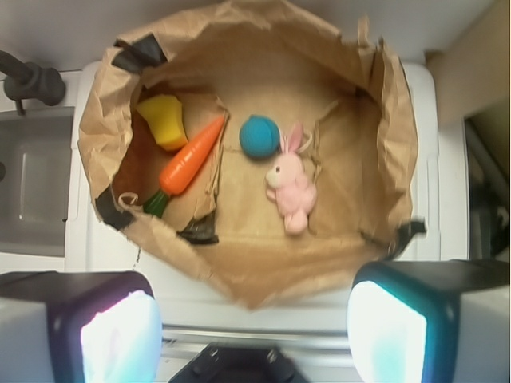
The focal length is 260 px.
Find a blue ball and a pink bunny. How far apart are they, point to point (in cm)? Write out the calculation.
Blue ball: pixel (258, 135), depth ≈ 25.2 cm
Pink bunny: pixel (291, 189), depth ≈ 25.3 cm
Difference in the image plane ≈ 6.1 cm
Depth difference = 25.3 − 25.2 = 0.1 cm
Distance = √(difference in the image plane² + depth difference²) = √(6.1² + 0.1²) = 6.1 cm
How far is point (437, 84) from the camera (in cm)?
26.8
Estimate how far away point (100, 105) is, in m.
0.183
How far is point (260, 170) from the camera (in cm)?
28.5
